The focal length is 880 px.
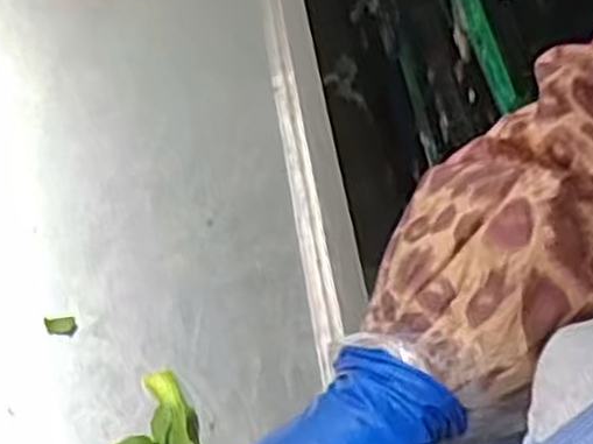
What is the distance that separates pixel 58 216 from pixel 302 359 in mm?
174

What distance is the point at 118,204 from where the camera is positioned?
21.57 inches

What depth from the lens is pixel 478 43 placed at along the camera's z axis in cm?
143.8

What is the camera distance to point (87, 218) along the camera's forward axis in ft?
1.76

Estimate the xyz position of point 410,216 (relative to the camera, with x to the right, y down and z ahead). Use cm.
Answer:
(4.8, -0.1, 39.6)

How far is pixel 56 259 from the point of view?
1.680 feet

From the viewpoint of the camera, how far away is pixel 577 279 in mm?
355

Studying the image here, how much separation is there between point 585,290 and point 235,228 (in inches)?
9.53

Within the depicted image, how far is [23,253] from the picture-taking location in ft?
1.67

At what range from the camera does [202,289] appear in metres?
0.52

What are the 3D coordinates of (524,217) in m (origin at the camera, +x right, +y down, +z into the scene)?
(0.085, 0.000, 0.359)

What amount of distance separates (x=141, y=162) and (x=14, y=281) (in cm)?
12.2

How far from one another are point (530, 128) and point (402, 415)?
132 mm

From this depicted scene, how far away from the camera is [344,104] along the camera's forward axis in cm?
182.1

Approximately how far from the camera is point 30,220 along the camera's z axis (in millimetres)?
523

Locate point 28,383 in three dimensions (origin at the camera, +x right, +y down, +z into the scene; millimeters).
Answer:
(-146, 88, 458)
